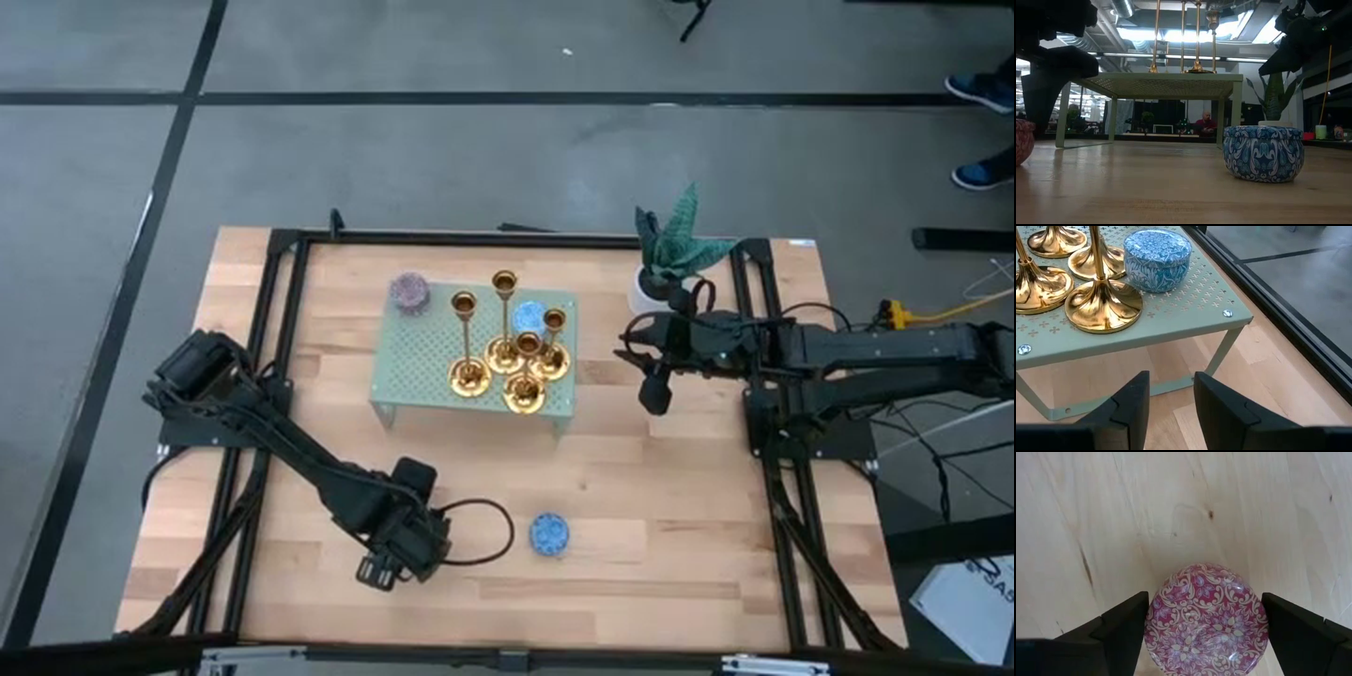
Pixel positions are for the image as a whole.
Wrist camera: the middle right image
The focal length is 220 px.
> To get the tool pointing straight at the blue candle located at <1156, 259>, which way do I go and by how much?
0.3 inches to the left, 2.3 inches up
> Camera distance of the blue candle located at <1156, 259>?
7.0 inches
